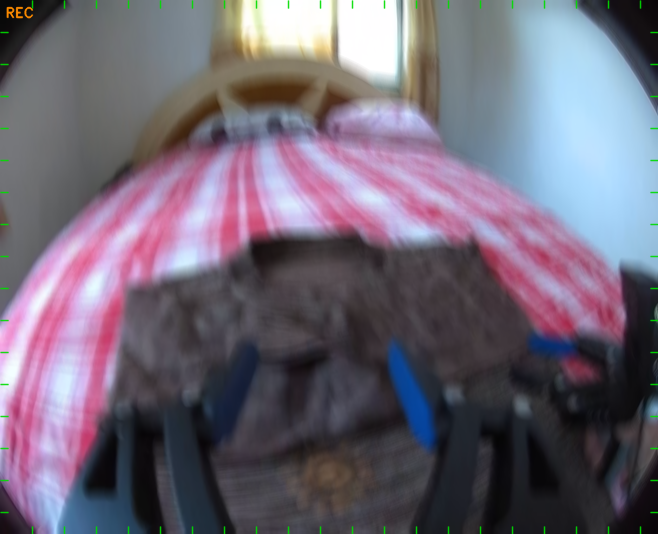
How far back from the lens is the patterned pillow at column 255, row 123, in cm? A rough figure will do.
99 centimetres
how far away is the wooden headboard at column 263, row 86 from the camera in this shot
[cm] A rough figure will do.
110 centimetres
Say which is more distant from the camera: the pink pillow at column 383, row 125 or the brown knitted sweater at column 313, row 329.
The pink pillow
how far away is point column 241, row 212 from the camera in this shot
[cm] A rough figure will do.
40 centimetres
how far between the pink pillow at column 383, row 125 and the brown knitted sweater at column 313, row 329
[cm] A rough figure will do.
114 centimetres
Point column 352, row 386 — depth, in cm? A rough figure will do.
16 centimetres
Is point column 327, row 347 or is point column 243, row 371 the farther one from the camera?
Point column 327, row 347
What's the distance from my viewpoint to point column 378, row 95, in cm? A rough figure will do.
123 centimetres
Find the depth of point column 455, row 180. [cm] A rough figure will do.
63 centimetres
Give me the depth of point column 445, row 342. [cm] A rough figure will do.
20 centimetres
